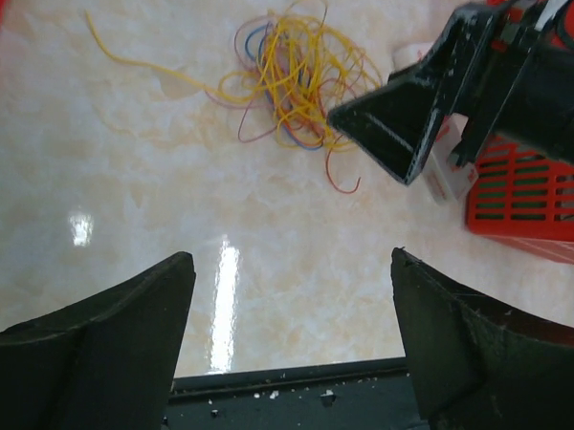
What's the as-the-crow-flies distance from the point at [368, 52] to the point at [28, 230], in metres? 0.385
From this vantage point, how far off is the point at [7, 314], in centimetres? 24.7
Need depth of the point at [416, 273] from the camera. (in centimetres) 11.7
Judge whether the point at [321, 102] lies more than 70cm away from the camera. no
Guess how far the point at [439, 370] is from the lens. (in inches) 3.8
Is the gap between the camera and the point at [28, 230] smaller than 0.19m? no
